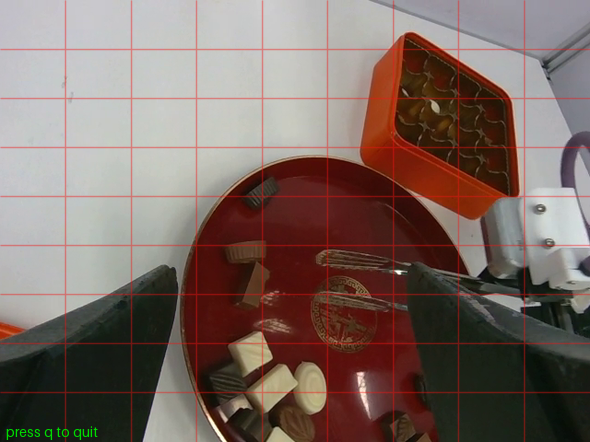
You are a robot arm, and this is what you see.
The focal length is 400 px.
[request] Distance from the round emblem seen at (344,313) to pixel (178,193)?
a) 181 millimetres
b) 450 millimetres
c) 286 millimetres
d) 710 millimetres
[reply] a)
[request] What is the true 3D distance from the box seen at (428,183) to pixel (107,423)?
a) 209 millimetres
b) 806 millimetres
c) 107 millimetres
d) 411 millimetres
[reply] d)
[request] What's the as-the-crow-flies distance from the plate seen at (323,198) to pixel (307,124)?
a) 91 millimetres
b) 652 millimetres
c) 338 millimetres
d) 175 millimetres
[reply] a)
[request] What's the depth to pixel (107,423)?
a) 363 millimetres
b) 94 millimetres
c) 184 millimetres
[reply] b)
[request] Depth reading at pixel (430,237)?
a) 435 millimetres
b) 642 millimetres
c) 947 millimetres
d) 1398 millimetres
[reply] a)
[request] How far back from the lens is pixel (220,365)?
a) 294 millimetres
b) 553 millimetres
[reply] a)
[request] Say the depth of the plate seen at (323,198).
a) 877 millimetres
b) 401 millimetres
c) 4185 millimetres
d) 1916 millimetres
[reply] b)
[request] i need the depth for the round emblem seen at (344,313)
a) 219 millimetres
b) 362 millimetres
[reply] b)
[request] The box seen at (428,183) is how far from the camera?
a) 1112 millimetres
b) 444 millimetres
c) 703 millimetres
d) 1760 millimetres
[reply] b)
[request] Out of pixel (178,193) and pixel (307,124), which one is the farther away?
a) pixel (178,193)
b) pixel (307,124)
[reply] b)
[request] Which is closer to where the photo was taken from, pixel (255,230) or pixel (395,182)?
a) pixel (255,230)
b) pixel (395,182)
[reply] a)
